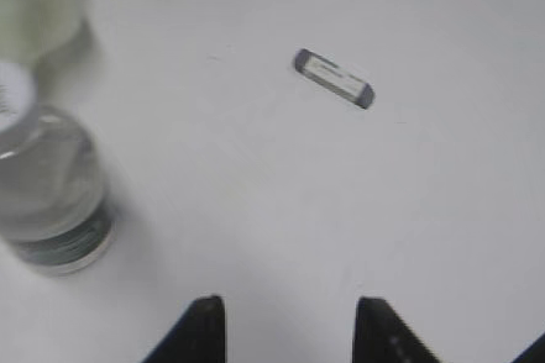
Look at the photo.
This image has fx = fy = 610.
Compute the offset of the bottle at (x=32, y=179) from the fingertips (where they meet when closed) in the camera frame, x right, y down, z forward, in inches.
(-4.0, -1.4, 5.1)
